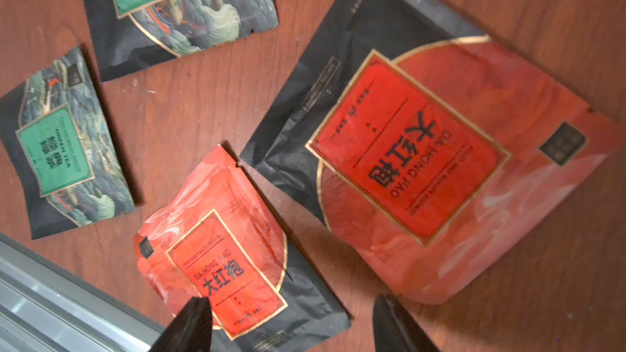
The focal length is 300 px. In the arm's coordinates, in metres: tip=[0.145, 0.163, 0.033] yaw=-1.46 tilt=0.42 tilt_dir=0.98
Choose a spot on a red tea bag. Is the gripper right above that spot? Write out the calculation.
Red tea bag: pixel (414, 150)
Spot straight below the gripper: (319, 262)
Error right in the image ~ 0.032 m
Error up in the image ~ 0.048 m
Image right, in the arm's axes = (cos(yaw), sin(yaw)) = (cos(-1.46), sin(-1.46)) = (0.111, -0.994)
Image up, in the arm's axes = (-sin(yaw), cos(yaw)) = (0.994, 0.111)
Move = error right * image right + error up * image up = 0.032 * (0.111, -0.994) + 0.048 * (0.994, 0.111) = (0.051, -0.026) m
Target = tip + move = (0.145, 0.163) + (0.051, -0.026) = (0.196, 0.137) m
Length of the move = sqrt(0.051**2 + (-0.026)**2) = 0.057 m
Lined up (within 0.02 m)? 0.057 >= 0.02, so no
